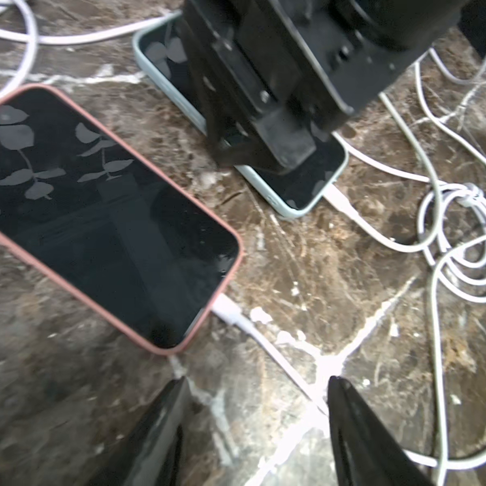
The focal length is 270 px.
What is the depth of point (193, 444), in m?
0.13
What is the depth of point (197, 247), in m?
0.15
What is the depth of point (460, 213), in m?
0.25
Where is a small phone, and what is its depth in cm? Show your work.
Pixel: (36, 173)
Edges: (38, 268), (132, 149)
Size in the image = √((132 - 38)² + (268 - 149)²) = 152 px
True size ≈ 7.7 cm
Distance from the camera = focal length × true size / size in the image = 270 × 7.7 / 152 = 13.7 cm
